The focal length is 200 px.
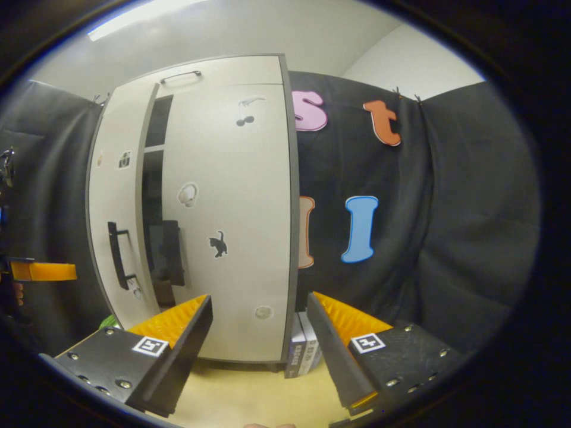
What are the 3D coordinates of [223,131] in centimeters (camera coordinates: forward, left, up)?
(32.5, 11.4, 18.3)

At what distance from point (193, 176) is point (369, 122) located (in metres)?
0.71

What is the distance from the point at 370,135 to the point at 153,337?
2.763ft

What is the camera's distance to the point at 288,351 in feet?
1.24

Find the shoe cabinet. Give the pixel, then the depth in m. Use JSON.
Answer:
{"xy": [233, 208], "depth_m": 0.335}

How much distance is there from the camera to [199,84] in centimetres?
31.2

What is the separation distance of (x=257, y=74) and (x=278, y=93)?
8.8cm

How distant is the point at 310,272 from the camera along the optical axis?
717 mm

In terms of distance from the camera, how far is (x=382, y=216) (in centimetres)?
70.0

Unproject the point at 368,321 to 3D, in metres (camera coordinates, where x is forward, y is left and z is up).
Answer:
(0.096, -0.056, -0.077)

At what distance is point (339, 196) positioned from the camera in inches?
26.85

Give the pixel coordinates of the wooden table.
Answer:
(245, 398)

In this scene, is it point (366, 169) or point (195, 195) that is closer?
point (195, 195)

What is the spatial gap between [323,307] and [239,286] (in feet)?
0.86

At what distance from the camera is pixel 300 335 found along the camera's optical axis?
16.32 inches

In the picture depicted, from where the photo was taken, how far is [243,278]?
0.34 meters

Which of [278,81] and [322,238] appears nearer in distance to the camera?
[278,81]

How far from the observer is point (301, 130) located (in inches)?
25.27
